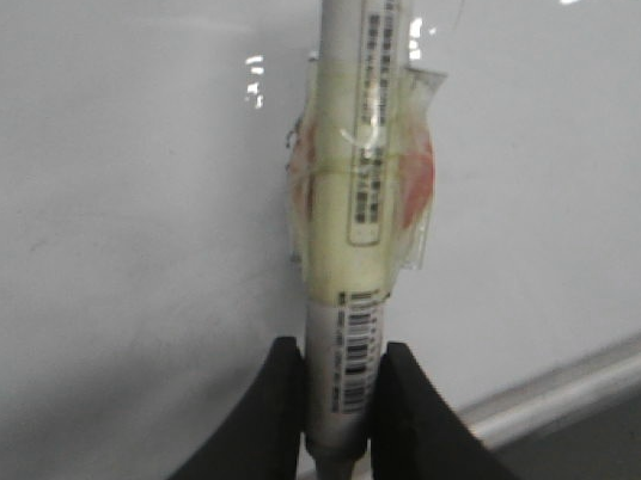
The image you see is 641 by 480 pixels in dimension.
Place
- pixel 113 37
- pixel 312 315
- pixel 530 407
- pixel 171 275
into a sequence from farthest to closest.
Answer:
1. pixel 530 407
2. pixel 171 275
3. pixel 113 37
4. pixel 312 315

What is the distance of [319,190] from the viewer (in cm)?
10.1

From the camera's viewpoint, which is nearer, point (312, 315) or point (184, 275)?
point (312, 315)

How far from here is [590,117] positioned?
0.165m

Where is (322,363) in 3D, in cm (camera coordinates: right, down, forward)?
(0.0, 2.2, 10.8)

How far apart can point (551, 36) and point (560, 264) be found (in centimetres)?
6.8

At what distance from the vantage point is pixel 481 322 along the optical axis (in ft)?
0.596

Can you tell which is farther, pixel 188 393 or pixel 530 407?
pixel 530 407

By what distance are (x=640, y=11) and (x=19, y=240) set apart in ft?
0.569

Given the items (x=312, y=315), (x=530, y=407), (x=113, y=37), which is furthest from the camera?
(x=530, y=407)

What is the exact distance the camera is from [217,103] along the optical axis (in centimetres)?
14.6

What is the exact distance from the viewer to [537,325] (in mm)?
186

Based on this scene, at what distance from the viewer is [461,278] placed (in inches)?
6.88

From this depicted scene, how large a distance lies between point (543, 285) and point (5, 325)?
0.151m

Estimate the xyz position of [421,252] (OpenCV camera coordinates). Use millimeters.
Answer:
(29, 4, 166)

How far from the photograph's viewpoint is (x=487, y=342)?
0.184m

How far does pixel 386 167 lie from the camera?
0.327 ft

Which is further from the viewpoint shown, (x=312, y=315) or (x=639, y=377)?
(x=639, y=377)

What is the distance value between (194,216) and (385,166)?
71mm

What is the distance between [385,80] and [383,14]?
0.033 ft

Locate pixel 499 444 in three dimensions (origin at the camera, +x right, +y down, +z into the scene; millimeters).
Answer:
(59, 68, 198)

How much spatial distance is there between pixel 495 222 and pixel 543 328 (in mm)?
42

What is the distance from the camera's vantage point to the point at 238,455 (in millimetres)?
76
